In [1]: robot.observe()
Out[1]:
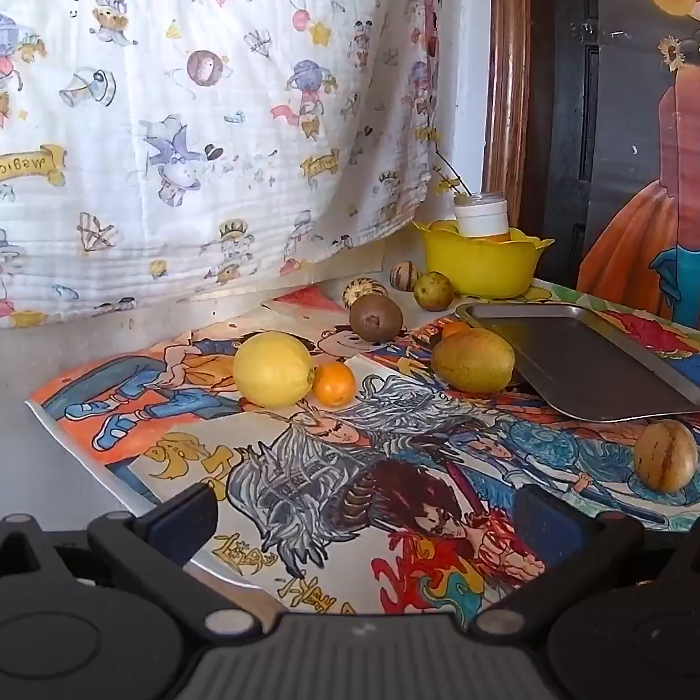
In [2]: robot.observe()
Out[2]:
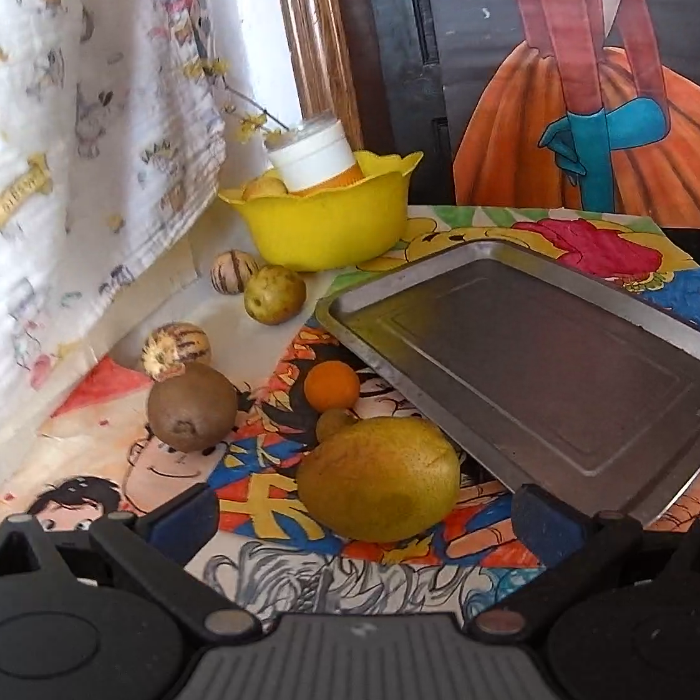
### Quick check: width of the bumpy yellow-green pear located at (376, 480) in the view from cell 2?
Approx. 70 mm

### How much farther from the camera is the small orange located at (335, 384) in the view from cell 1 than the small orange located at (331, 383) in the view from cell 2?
62 mm

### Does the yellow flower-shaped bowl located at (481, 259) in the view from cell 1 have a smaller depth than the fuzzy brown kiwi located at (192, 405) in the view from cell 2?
No

